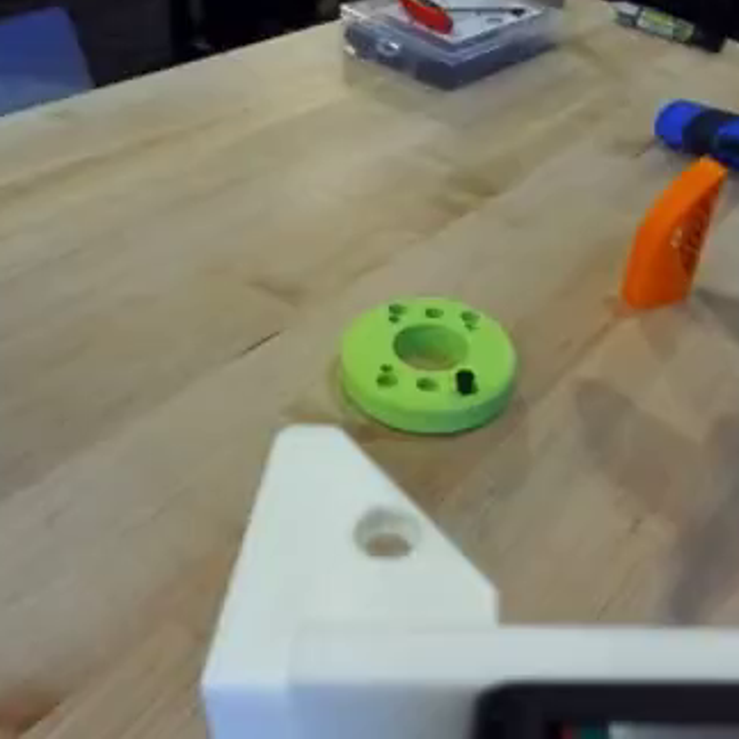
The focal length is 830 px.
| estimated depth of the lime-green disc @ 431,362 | 43 cm |
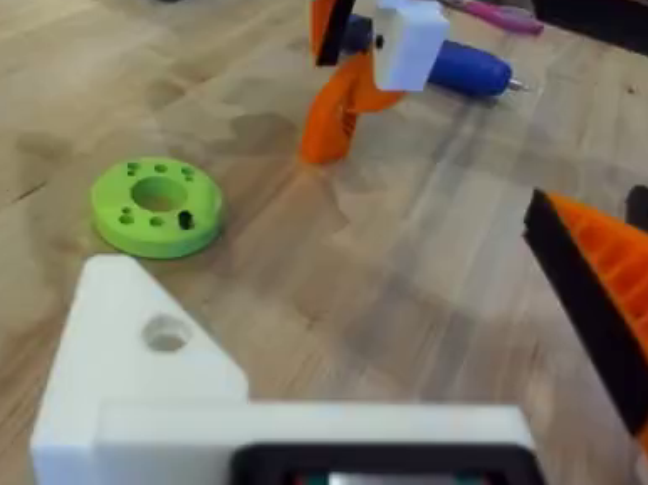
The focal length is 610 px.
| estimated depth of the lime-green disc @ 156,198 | 43 cm |
